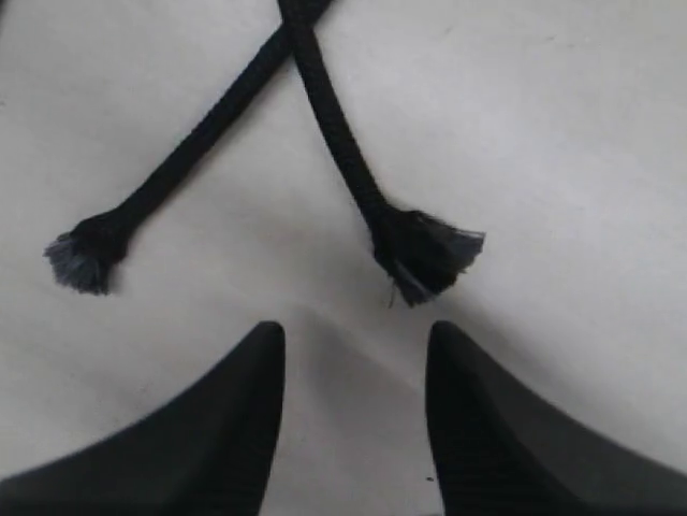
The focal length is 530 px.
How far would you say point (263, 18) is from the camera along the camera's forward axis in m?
0.146

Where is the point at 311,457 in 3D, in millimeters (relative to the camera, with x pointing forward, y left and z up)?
(160, 9, -66)

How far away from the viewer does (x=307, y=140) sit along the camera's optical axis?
0.489 ft

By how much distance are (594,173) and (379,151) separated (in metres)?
0.058

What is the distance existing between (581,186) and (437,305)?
0.166 feet

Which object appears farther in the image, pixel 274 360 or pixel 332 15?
pixel 332 15

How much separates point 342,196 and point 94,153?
0.239 feet

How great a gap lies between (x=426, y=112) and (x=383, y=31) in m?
0.024

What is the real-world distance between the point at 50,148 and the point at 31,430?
87 mm

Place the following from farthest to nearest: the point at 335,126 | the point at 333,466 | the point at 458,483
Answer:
the point at 333,466 → the point at 335,126 → the point at 458,483

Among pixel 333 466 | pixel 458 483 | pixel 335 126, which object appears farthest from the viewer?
pixel 333 466

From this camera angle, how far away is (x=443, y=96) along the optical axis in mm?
144

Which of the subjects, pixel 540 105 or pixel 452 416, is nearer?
pixel 452 416

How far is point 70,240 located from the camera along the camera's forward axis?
0.153 m

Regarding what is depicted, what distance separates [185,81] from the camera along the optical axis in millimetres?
150

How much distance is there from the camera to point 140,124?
15.2cm

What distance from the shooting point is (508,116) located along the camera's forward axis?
5.66 inches

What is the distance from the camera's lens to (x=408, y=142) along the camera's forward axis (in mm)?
147

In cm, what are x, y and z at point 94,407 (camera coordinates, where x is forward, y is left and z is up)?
(16.3, 7.6, -5.2)

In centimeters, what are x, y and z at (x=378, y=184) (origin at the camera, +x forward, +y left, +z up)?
(14.9, -1.0, 1.5)

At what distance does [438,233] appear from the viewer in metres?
0.130

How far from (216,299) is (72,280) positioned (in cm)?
4.1
